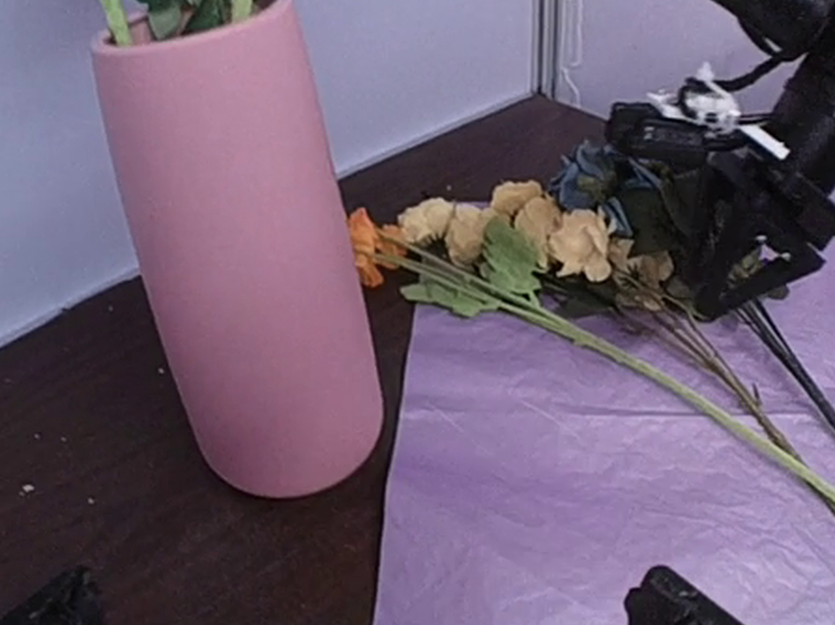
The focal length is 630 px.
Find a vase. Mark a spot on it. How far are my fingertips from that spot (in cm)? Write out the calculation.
Where the fingertips would meet: at (366, 613), depth ≈ 9.3 cm
Vase: at (214, 116), depth ≈ 22.8 cm
Ahead = object depth − fingertip depth = 22.8 − 9.3 = 13.5 cm
Right of the fingertips ≈ -5.6 cm
Down from the fingertips ≈ -11.7 cm
Total distance = √(ahead² + right² + down²) = √(13.5² + (-5.6)² + (-11.7)²) = 18.7 cm
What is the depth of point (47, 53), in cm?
45.9
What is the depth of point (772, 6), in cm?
25.5
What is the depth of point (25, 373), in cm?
48.3
